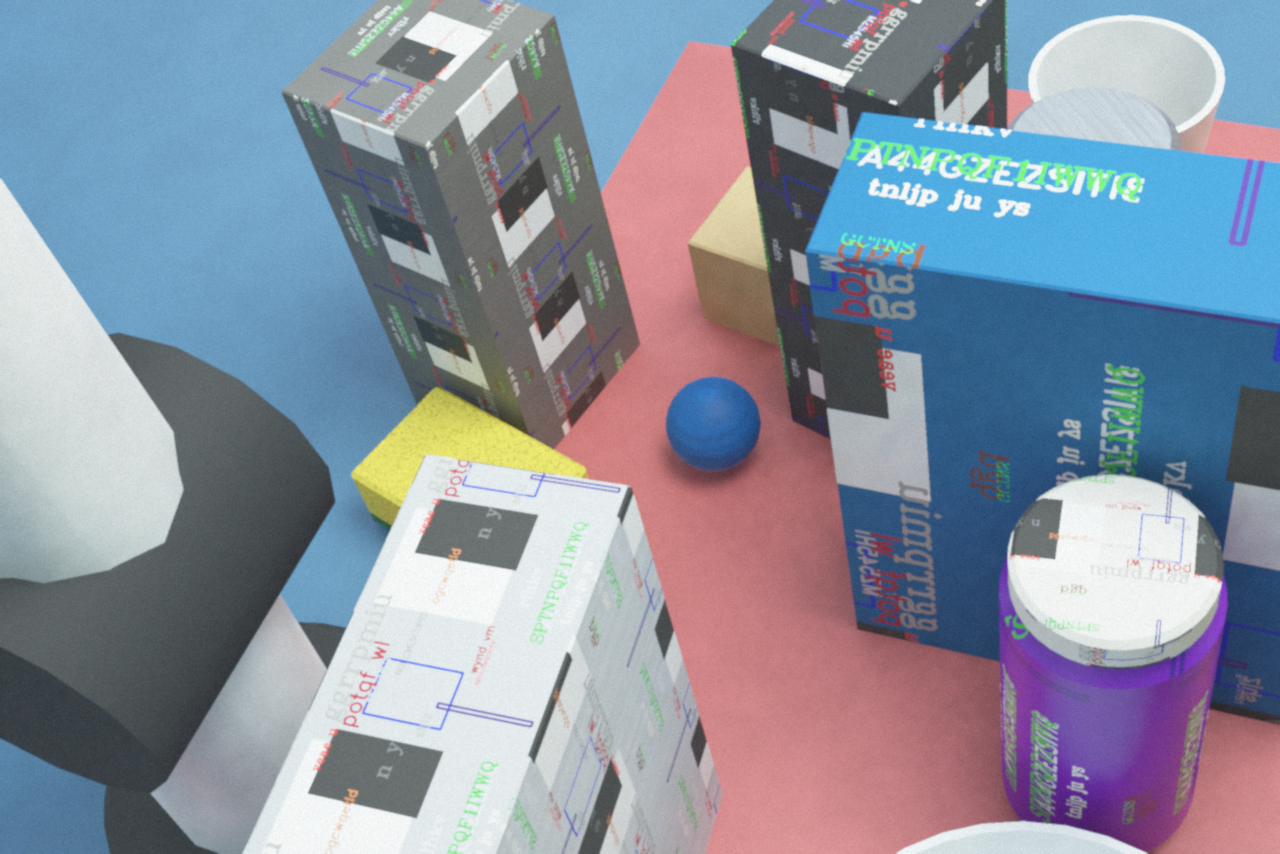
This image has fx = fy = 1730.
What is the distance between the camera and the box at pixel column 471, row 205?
641 mm
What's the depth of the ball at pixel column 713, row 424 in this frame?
706 mm
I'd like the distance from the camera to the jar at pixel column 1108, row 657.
496 mm
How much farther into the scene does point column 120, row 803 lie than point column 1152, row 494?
125 mm
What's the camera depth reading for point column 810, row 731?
653 mm
